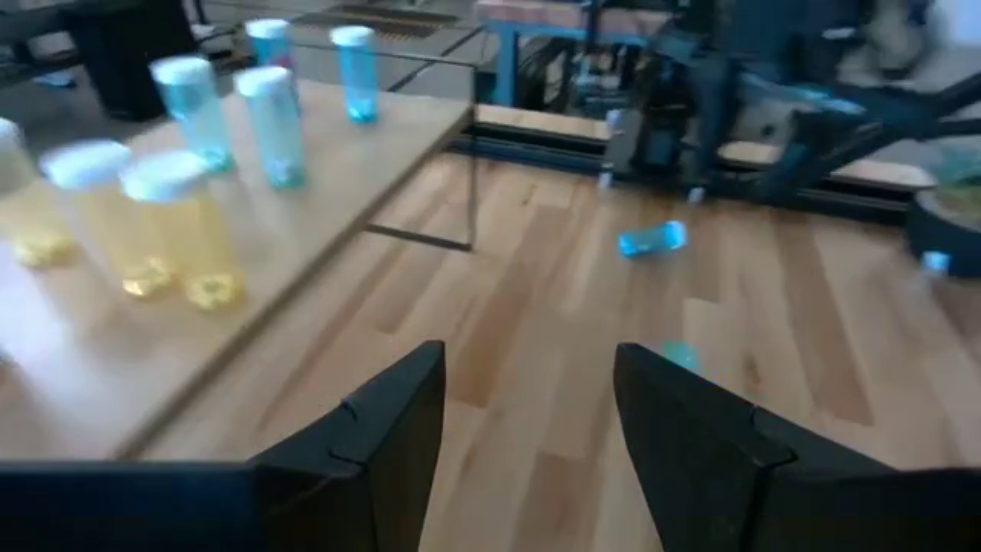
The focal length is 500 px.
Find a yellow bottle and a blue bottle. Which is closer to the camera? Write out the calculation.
Yellow bottle: pixel (164, 181), depth: about 17.3 cm
Blue bottle: pixel (353, 39), depth: about 33.4 cm
Compare the depths: 17.3 < 33.4
Closer: yellow bottle
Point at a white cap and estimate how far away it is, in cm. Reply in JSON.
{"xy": [80, 166], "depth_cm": 18.2}
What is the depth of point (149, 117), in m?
2.909
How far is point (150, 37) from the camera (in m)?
2.818
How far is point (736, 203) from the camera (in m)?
0.575
